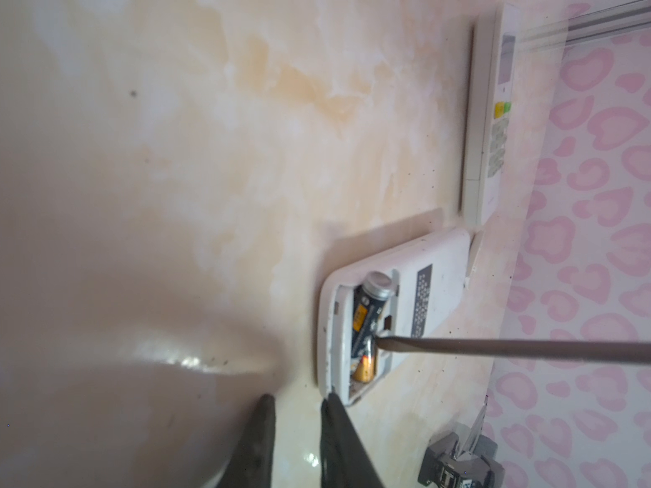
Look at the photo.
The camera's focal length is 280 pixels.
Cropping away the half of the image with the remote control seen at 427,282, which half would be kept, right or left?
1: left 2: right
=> 1
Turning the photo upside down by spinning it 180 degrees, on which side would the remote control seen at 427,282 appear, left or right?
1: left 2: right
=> 1
